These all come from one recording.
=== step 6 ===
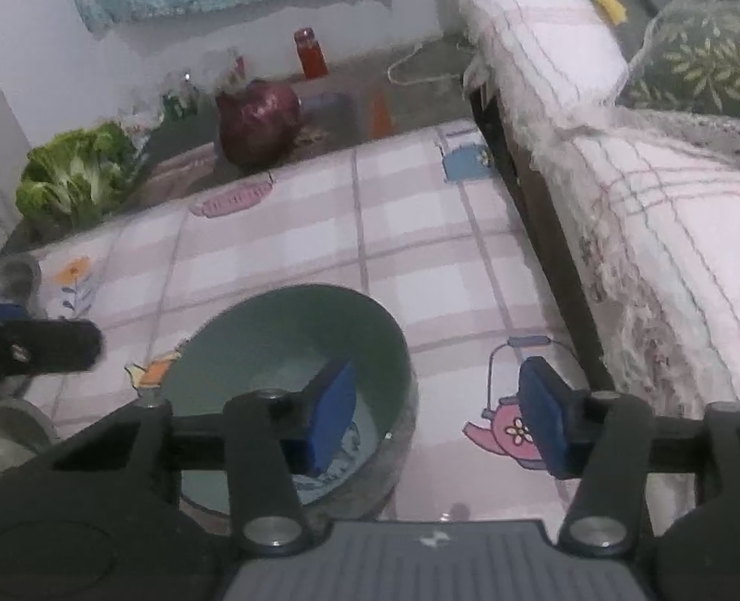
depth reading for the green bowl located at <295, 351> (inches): 8.9
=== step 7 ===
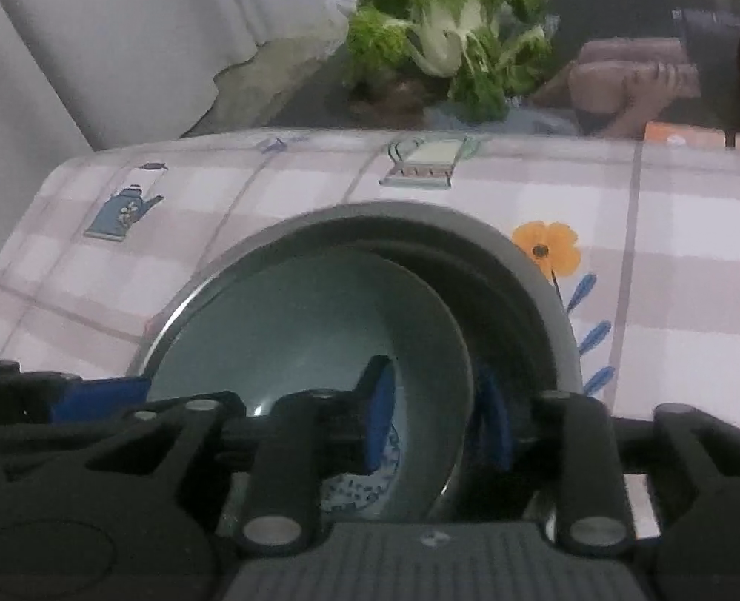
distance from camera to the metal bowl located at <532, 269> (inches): 6.3
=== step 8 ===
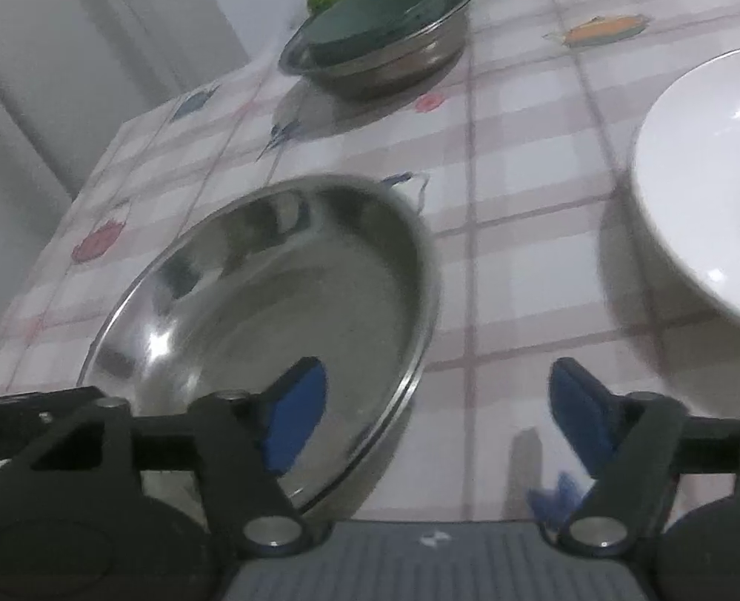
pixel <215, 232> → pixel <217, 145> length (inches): 8.0
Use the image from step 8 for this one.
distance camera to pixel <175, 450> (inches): 3.5
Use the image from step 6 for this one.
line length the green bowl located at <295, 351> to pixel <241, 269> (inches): 6.3
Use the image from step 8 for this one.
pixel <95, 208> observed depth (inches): 20.4
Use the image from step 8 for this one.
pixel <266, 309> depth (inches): 11.1
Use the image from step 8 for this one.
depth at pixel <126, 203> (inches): 19.0
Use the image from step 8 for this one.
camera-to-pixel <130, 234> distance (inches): 17.0
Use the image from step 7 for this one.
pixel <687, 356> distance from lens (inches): 7.2
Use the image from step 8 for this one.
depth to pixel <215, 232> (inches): 11.7
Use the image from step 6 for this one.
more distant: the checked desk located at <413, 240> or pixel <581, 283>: checked desk located at <413, 240>
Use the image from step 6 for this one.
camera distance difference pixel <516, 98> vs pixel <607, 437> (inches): 10.3
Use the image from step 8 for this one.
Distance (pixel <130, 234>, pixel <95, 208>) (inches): 5.0
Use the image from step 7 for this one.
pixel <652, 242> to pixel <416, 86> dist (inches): 10.7
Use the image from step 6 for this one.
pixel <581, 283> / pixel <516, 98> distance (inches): 5.8
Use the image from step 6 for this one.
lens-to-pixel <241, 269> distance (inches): 14.6
